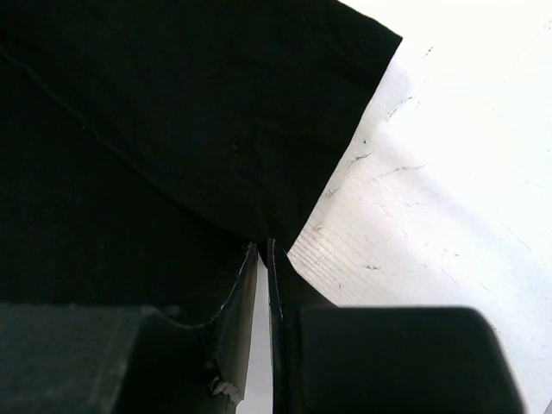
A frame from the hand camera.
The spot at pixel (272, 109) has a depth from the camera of 0.18 meters.
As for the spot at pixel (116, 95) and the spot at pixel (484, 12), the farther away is the spot at pixel (484, 12).
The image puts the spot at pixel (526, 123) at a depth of 0.20 meters.
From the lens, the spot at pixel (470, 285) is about 0.19 meters away.
